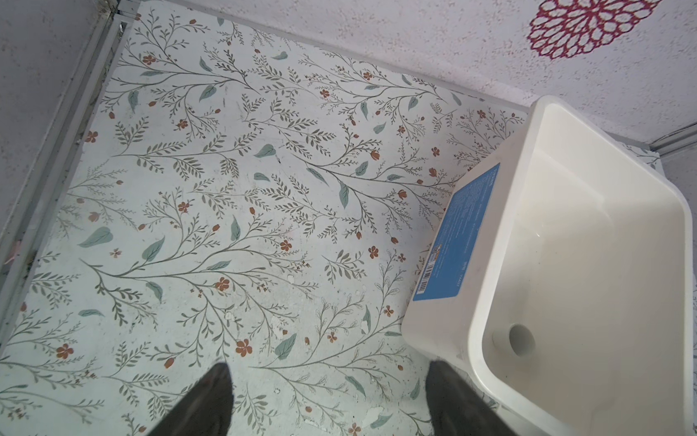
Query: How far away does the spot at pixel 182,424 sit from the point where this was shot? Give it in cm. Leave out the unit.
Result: 6.4
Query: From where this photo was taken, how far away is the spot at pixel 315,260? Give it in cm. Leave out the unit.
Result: 37.9
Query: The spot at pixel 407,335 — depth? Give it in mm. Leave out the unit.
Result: 368
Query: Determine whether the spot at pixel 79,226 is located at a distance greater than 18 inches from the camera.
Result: no
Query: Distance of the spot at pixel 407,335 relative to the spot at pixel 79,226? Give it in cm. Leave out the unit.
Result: 41.6
